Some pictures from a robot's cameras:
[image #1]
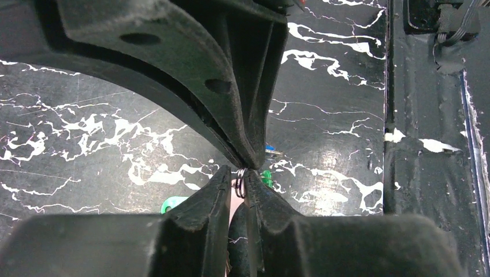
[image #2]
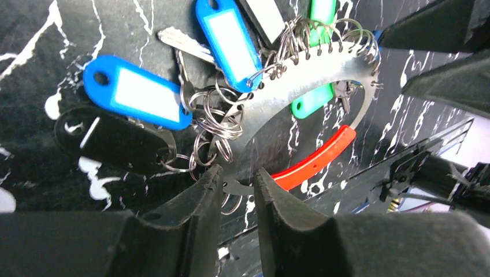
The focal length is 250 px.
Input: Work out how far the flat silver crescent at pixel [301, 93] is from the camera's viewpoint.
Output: Its depth is about 14.9 centimetres.
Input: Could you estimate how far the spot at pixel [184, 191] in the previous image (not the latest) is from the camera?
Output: 21.2 centimetres from the camera.
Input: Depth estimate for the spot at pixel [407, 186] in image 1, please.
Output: Around 20.5 centimetres.
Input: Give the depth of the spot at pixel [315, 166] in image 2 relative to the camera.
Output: That's 19.3 centimetres.
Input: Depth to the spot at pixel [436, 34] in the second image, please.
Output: About 17.2 centimetres from the camera.
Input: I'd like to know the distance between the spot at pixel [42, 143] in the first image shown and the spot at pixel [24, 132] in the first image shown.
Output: Roughly 2.6 centimetres.
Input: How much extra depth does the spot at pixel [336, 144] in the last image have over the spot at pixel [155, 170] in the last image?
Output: 6.4 centimetres more distance.
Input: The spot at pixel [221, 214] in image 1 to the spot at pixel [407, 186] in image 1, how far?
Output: Estimated: 19.3 centimetres.
